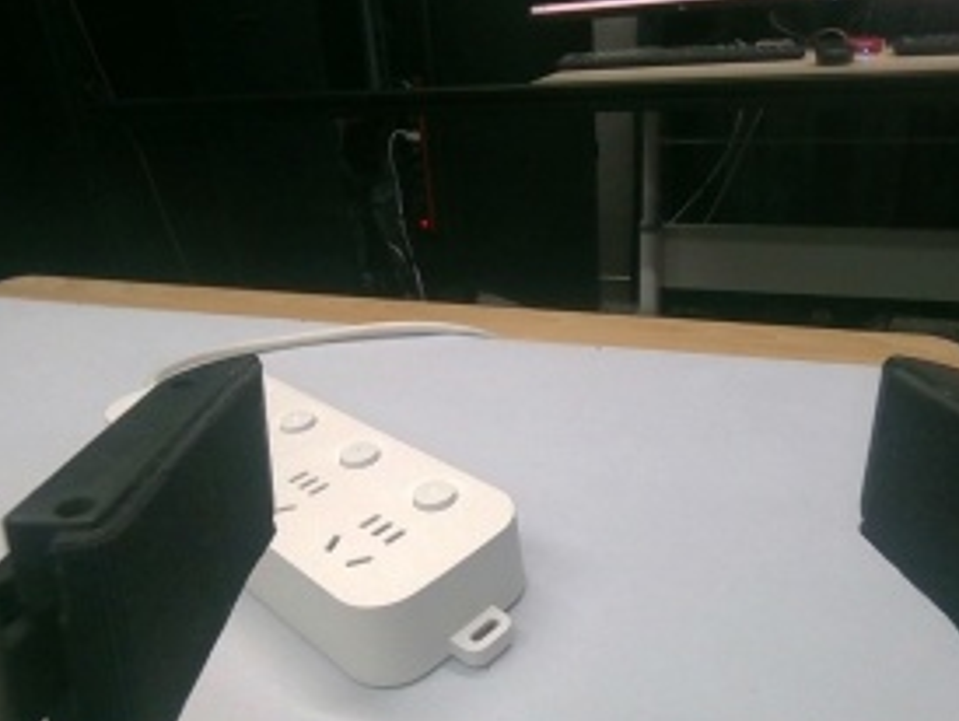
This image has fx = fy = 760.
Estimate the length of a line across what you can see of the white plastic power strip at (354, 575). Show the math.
Actual size ~ 7.7 cm
Edges: (318, 648), (417, 451)
Size in pixels = sqrt((417 - 318)**2 + (648 - 451)**2) = 220 px
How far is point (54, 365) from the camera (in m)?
0.467
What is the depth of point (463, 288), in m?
2.238
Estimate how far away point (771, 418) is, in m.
0.350
